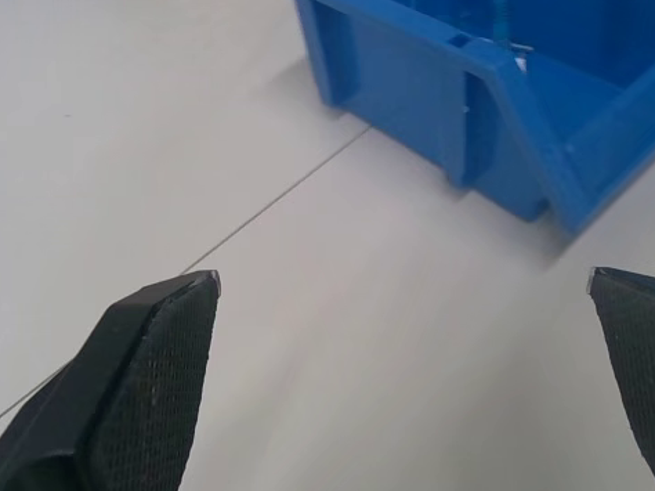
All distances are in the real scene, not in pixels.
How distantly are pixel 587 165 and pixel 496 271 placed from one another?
0.052 m

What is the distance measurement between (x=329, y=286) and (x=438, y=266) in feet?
0.146

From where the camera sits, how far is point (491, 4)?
11.27 inches

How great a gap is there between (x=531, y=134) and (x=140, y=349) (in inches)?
5.65

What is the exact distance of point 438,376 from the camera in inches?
7.34

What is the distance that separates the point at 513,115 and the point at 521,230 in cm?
6.1

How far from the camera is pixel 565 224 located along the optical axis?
18.4 cm

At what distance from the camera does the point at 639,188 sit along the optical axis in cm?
21.5

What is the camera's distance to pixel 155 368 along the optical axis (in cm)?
7.4

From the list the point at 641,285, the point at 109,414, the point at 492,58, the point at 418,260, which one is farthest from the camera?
the point at 418,260

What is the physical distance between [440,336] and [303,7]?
0.154m

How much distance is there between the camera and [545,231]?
213mm

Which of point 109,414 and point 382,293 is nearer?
point 109,414

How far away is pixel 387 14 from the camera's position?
0.198 metres

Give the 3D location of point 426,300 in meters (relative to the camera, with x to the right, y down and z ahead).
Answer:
(0.038, 0.021, 0.207)

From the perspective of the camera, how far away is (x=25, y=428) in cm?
6.2

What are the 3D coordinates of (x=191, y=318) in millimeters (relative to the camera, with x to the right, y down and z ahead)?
(-22, 12, 90)

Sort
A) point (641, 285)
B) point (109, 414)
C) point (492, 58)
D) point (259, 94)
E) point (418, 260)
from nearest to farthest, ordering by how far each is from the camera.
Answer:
point (109, 414) < point (641, 285) < point (492, 58) < point (418, 260) < point (259, 94)

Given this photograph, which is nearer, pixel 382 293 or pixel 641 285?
pixel 641 285

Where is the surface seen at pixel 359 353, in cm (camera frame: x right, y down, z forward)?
(1.2, 3.9, 19.9)

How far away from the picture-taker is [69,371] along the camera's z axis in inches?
2.68

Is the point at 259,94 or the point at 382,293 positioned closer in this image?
the point at 382,293

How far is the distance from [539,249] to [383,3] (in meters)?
0.112
